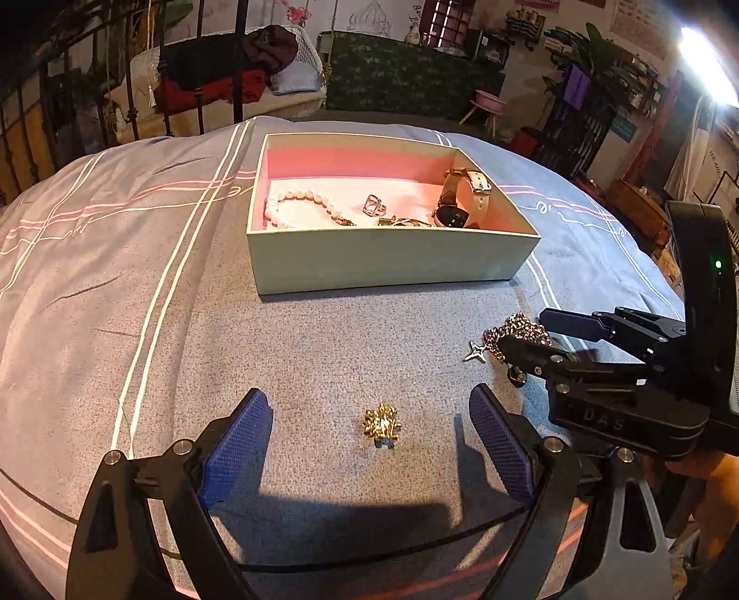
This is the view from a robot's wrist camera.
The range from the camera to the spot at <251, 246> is 13.3 centimetres.
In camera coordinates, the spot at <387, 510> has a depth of 10.1 centimetres.
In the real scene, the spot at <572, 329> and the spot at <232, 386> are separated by 22.1 centimetres, point to point.
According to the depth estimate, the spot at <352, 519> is 9.6 centimetres from the camera.
